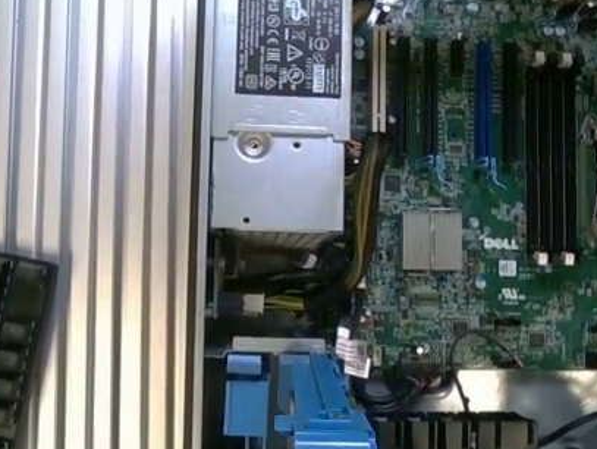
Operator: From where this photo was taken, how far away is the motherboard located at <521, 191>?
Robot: Approximately 43.3 cm.
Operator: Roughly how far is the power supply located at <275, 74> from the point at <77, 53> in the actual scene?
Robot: Approximately 23.4 cm.
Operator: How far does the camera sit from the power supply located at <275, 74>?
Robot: Approximately 27.6 cm.
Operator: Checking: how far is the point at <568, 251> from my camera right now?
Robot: Approximately 41.7 cm.
